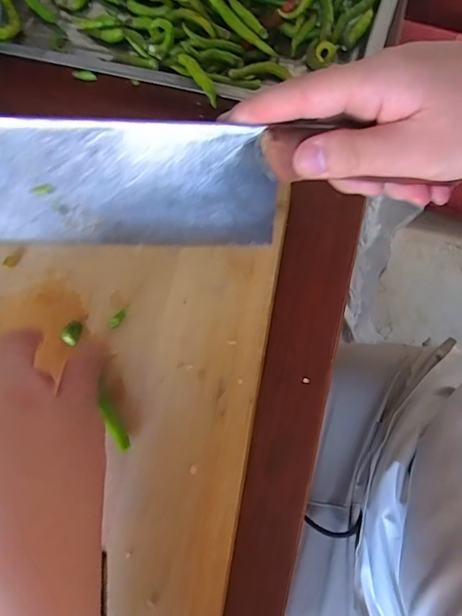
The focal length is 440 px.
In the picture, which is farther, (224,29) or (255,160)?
(224,29)

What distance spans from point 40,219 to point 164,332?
10.4cm

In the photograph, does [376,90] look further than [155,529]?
No

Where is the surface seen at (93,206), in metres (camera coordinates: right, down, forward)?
(-0.076, -0.057, 0.258)

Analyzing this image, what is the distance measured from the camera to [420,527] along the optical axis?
34.3 centimetres

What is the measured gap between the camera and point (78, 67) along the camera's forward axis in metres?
0.414

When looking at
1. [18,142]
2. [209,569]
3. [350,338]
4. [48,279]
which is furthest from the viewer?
[350,338]

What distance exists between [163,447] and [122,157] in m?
0.175

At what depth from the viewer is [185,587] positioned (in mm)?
264

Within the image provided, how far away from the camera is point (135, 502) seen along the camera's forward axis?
28.3cm

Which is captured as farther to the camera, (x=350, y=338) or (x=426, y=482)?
(x=350, y=338)

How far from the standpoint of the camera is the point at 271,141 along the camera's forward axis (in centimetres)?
22.2

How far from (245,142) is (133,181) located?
6.5 cm

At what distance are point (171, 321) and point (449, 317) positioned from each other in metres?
0.971

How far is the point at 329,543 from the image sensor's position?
47.6 centimetres

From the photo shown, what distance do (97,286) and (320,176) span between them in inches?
7.40

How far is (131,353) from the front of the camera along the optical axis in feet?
1.025

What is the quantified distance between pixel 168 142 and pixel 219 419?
168 mm

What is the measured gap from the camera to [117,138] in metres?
0.225

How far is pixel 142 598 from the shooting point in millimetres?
266

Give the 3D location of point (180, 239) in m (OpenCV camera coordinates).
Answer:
(-0.030, -0.043, 0.280)

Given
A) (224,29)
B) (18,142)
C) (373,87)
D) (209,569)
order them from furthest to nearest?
(224,29)
(209,569)
(18,142)
(373,87)

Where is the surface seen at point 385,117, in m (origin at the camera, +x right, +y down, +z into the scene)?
(0.075, -0.092, 0.205)
